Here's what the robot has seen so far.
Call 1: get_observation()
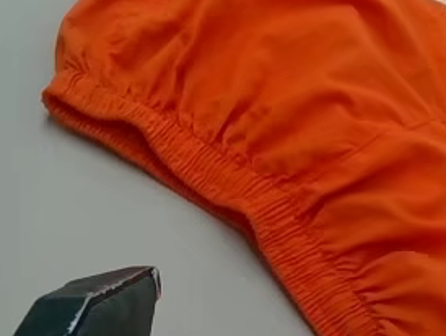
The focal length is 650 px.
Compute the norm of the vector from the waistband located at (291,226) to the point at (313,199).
About 1.4 centimeters apart.
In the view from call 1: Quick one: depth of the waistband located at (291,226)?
Depth: 26.2 centimeters.
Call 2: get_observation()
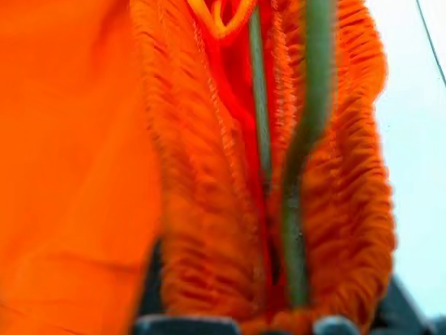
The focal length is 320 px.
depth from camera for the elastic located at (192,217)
It's 10.1 centimeters away.
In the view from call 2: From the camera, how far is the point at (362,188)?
Close to 9.0 centimeters.
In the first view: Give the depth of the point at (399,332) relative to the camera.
23.7 centimeters from the camera.
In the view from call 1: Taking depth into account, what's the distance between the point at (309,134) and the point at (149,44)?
Somewhere around 8.0 centimeters.
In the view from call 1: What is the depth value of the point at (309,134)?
About 27.8 centimeters.
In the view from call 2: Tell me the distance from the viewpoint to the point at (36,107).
It's 16.4 centimeters away.
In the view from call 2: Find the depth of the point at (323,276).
Close to 9.1 centimeters.
